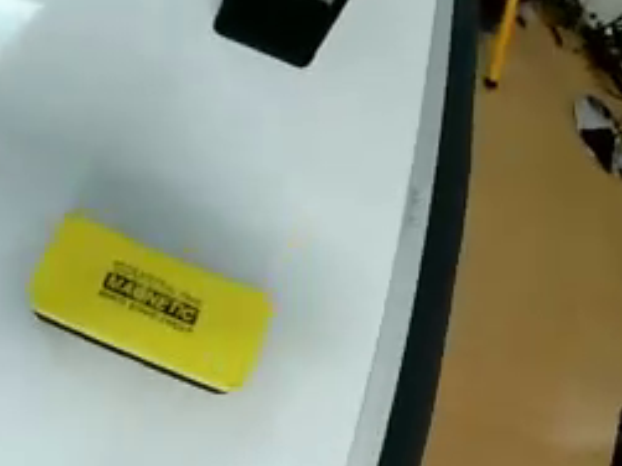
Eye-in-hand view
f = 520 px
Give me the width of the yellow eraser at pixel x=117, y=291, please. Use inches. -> About 2.0 inches
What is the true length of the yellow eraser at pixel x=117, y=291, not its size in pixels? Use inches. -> About 4.3 inches
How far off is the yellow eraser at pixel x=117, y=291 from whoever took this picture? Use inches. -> About 9.0 inches
